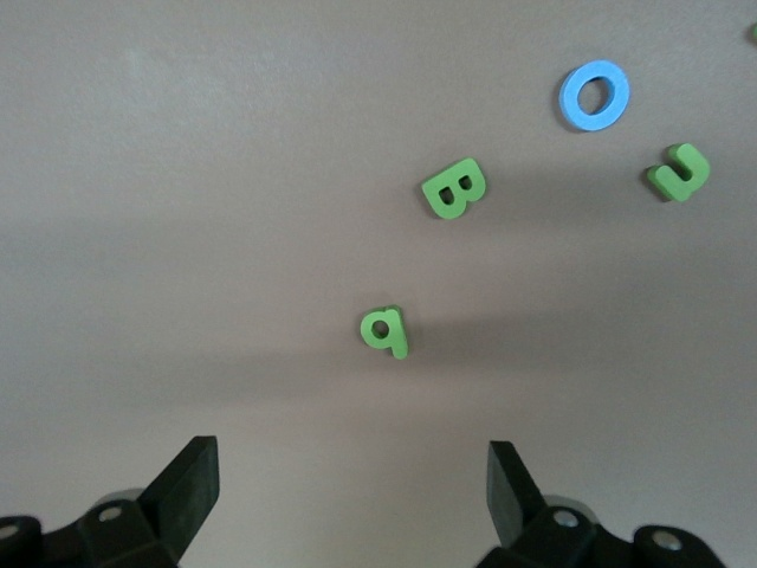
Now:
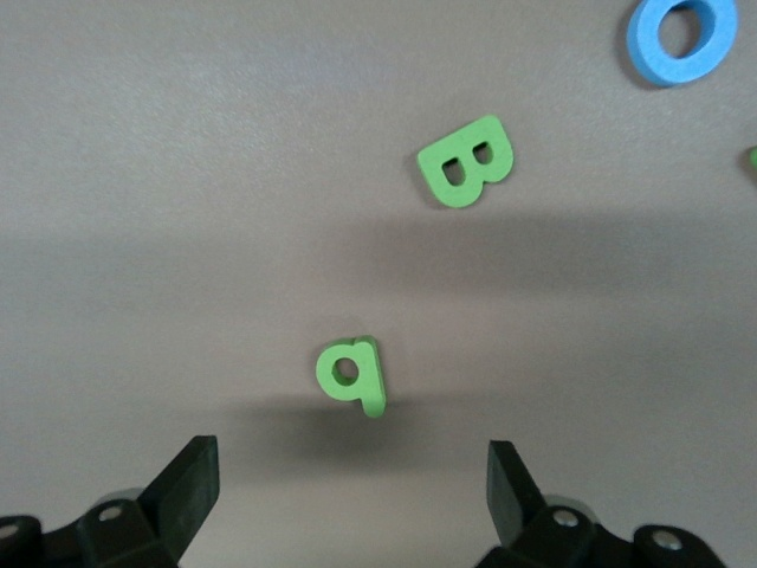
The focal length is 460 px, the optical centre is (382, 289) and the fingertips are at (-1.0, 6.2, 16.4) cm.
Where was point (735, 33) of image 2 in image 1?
[628, 98]
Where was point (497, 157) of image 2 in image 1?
[475, 185]
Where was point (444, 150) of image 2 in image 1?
[439, 182]
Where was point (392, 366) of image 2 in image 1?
[411, 325]
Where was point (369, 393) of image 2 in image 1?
[397, 343]
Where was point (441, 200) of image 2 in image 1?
[439, 214]
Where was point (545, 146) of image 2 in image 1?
[507, 173]
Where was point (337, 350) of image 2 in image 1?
[374, 315]
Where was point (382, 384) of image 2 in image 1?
[405, 338]
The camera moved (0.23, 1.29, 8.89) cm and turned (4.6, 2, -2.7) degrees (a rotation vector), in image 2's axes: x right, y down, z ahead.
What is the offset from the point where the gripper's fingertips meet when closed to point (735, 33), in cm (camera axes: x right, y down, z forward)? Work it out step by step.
Match in image 1: (628, 98)
Lens distortion: small
Corrected for the turn = (628, 98) rotated by (-4.6, -2, 2.7) degrees = (609, 154)
Disparity in x = 609 - 735 = -126 px
Pixels from centre = 609 - 382 = 227 px
Depth = (focal length · move right - pixels from centre · move ahead) / disparity = (460 · 0.23 - 227 · 8.89) / (-126) = (105.8 - 2018.03) / (-126) = -1912.23 / (-126) = 15.2 cm
Right of the camera = (x - centre x) · depth / focal length = (735 - 382) · 15.2 / 460 = 11.7 cm
Down from the camera = (y - centre y) · depth / focal length = (33 - 289) · 15.2 / 460 = -8.5 cm
From the fingertips = (right, down, depth) - fingertips = (11.7, -8.5, 15.2) - (-1.0, 6.2, 16.4) = (12.7, -14.7, -1.2) cm
Would the fingertips close on that exact spot? no
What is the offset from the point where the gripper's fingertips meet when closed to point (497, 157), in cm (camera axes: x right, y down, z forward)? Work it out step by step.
Match in image 1: (475, 185)
Lens distortion: small
Corrected for the turn = (475, 185) rotated by (-4.6, -2, 2.7) degrees = (461, 228)
Disparity in y = 228 - 157 = 71 px
Pixels from centre = 228 - 289 = -61 px
Depth = (focal length · move down - pixels from centre · move ahead) / disparity = (460 · 1.29 - (-61) · 8.89) / 71 = (593.4 - (-542.29)) / 71 = 1135.69 / 71 = 16.0 cm
Right of the camera = (x - centre x) · depth / focal length = (497 - 382) · 16.0 / 460 = 4.0 cm
Down from the camera = (y - centre y) · depth / focal length = (157 - 289) · 16.0 / 460 = -4.6 cm
From the fingertips = (right, down, depth) - fingertips = (4.0, -4.6, 16.0) - (-1.0, 6.2, 16.4) = (5.0, -10.8, -0.4) cm
Would the fingertips close on that exact spot? no
